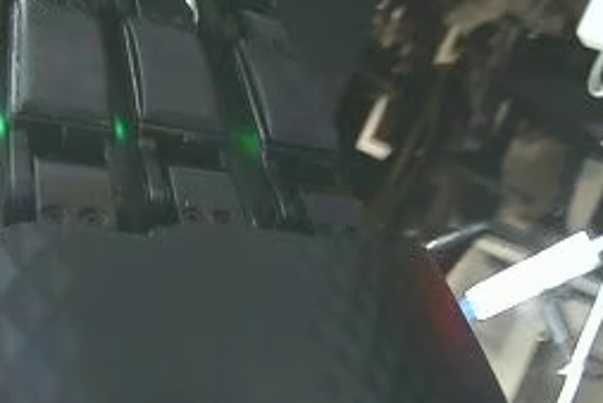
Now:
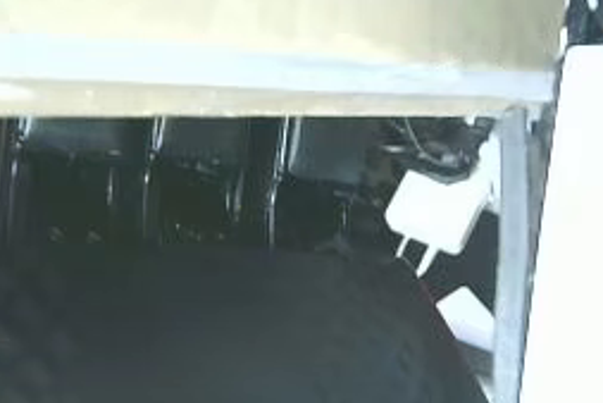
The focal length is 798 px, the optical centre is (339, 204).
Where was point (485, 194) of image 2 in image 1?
out of view
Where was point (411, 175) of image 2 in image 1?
out of view
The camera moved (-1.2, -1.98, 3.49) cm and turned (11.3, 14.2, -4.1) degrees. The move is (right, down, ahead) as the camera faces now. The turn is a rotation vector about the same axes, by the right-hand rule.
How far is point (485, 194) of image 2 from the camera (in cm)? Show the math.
Match in image 1: out of view, so can't triangulate
Depth by eye ≈ 80.0 cm
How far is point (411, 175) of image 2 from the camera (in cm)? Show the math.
Match in image 1: out of view, so can't triangulate
Depth by eye ≈ 81.5 cm
